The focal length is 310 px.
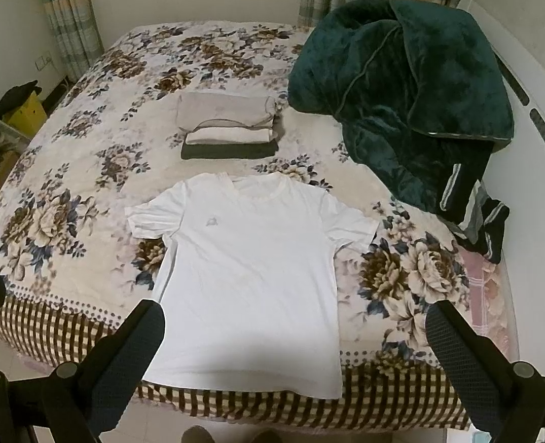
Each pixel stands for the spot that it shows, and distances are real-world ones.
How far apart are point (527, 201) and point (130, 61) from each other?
74.16 inches

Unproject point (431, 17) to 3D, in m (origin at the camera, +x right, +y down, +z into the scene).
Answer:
(0.611, -0.801, 0.915)

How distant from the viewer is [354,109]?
1040 millimetres

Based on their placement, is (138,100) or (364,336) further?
(138,100)

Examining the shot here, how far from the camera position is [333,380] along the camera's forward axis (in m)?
0.658

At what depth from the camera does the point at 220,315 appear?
74.0cm

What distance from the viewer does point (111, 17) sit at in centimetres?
177.5

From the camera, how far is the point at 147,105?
3.812 ft

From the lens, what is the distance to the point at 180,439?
96.2cm

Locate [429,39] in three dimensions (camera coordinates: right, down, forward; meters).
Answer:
(0.563, -0.666, 0.891)

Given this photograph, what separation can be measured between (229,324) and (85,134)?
37.95 inches

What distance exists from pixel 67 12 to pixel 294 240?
7.697 feet

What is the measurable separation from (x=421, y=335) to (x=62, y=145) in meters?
1.446

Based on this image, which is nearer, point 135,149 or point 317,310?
point 317,310

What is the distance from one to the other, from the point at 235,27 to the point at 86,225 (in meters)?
1.342

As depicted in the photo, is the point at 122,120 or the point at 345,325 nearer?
the point at 345,325

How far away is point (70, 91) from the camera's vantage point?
51.09 inches

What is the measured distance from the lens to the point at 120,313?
0.734 meters

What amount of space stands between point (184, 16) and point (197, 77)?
0.958 m

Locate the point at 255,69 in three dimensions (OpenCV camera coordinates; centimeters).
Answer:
(-8.6, -68.2, 128.5)

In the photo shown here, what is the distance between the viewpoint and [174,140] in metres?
1.055
